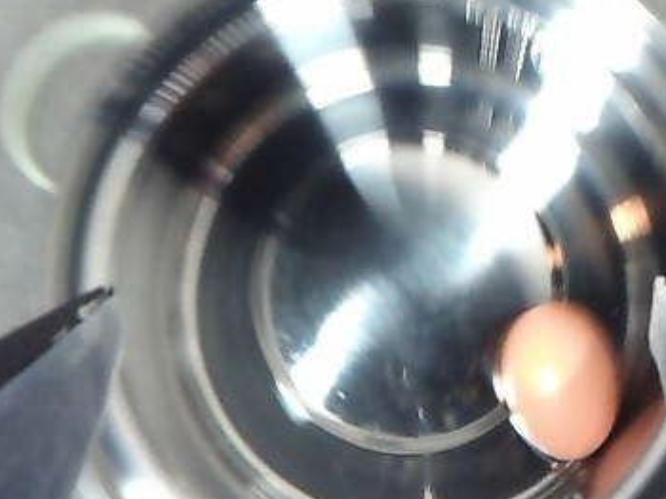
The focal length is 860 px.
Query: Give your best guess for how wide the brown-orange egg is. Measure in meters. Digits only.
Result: 0.045
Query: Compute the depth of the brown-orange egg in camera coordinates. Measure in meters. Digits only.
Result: 0.311
